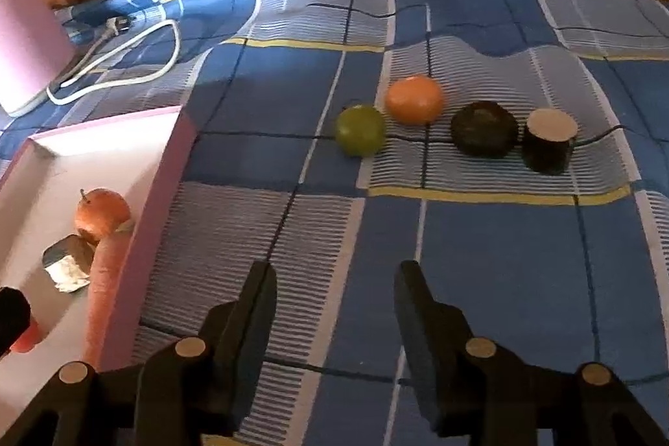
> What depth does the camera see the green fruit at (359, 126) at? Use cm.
Its depth is about 24.2 centimetres.
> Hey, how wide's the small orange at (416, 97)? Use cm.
The small orange at (416, 97): about 3.9 centimetres.
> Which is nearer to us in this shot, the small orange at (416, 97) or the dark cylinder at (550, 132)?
The dark cylinder is closer to the camera.
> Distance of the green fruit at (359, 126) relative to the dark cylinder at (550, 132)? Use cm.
roughly 11.5 centimetres
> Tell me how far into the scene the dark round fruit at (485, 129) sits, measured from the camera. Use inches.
Somewhere near 8.9 inches.
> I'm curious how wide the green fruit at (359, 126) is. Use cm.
Around 3.1 centimetres across.
